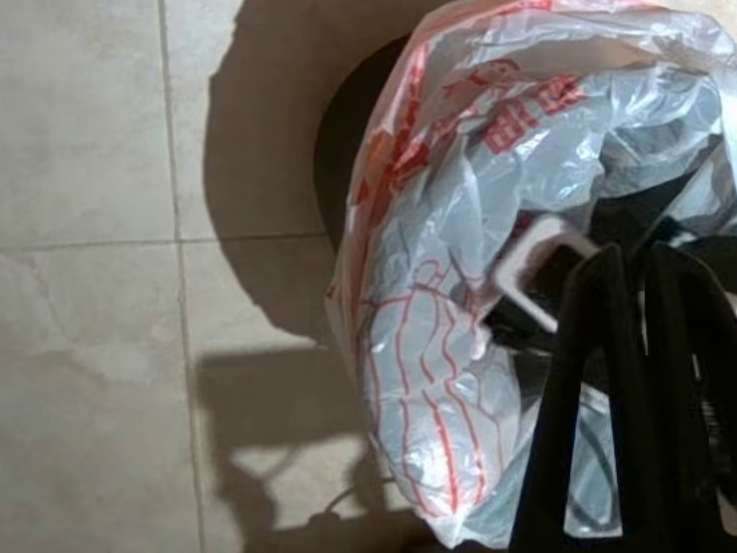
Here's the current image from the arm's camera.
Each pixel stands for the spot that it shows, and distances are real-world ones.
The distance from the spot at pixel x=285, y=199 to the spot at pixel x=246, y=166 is 3.5 cm.
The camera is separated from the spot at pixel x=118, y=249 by 62.9 cm.
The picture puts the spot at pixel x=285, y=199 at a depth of 63.8 cm.
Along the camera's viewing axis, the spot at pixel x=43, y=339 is 64.4 cm out.
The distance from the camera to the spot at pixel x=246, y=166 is 62.4 cm.
